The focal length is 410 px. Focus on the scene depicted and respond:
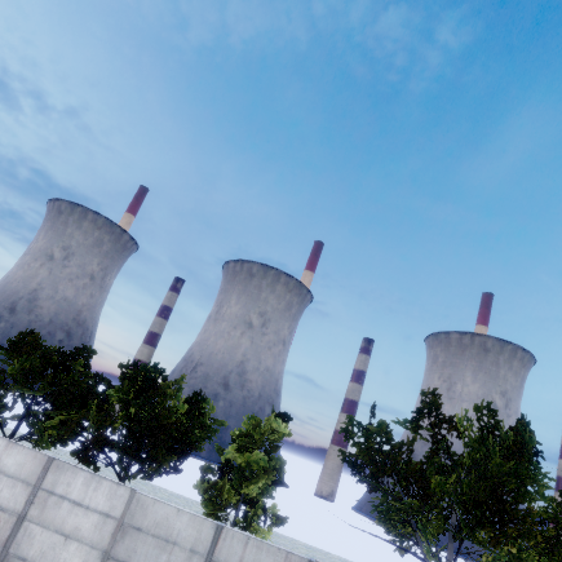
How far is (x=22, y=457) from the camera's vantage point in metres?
12.9

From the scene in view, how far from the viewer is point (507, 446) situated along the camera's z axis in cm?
1586

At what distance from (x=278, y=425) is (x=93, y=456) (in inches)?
325

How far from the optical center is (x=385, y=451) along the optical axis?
17.9 metres

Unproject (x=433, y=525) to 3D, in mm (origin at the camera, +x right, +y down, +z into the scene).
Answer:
(5399, 8734, 14105)

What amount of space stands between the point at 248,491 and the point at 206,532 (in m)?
4.64

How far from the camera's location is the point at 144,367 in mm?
18064

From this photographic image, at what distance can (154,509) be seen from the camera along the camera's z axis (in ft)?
39.9

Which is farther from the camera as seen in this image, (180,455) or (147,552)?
(180,455)

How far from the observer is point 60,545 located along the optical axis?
11911mm

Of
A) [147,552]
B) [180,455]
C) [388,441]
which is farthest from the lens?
[180,455]

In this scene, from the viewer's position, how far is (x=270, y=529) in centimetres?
1616

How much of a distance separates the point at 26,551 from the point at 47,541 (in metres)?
0.62

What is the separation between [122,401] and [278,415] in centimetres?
686

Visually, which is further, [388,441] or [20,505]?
[388,441]

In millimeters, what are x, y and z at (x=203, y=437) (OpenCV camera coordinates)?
(-3443, 7090, 18036)

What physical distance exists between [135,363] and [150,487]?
67.5ft

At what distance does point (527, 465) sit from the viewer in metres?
15.9

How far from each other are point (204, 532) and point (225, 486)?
423 centimetres

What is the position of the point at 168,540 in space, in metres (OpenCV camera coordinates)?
(-3.33, 7.79, 11.85)

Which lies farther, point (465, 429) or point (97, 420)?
point (97, 420)

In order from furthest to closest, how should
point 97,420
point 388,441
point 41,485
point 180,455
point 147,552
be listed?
point 180,455
point 97,420
point 388,441
point 41,485
point 147,552

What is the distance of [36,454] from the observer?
12.9 m
